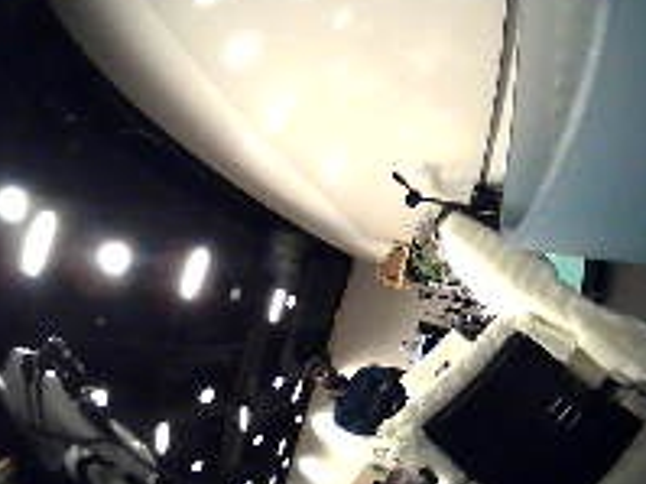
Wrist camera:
[request] Give me the range from the camera to the point at (345, 56).
[reply] It's about 0.64 m away.
[request] Give me the range from the camera to the point at (202, 313).
[reply] It's about 4.11 m away.
[request] Give me the range from the camera to the point at (297, 27).
[reply] It's about 0.60 m away.
[request] Give me the range from the camera to the point at (199, 73).
[reply] It's about 1.12 m away.
[request] Give me the range from the camera to the point at (374, 394).
[reply] It's about 1.52 m away.
[request] Give me the range from the camera to the point at (215, 238).
[reply] It's about 4.05 m away.
